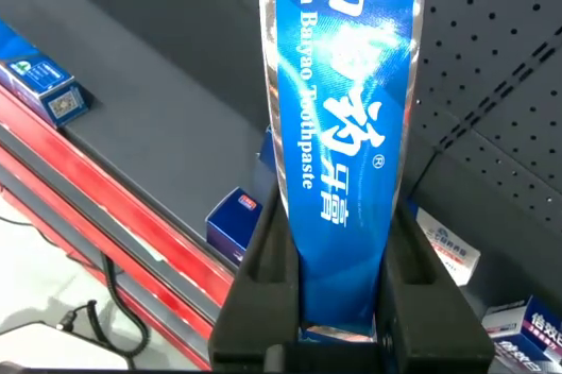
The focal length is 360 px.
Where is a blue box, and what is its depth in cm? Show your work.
Position in the image: (30, 74)
Edges: (2, 83), (32, 46)
Apparent size = sqrt((32 - 2)^2 + (83 - 46)^2) = 48 px
True size ≈ 4.2 cm
Depth = focal length * true size / apparent size = 360 * 4.2 / 48 = 31.5 cm
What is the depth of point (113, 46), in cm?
39.3
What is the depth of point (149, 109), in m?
0.366
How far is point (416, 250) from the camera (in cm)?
9.1
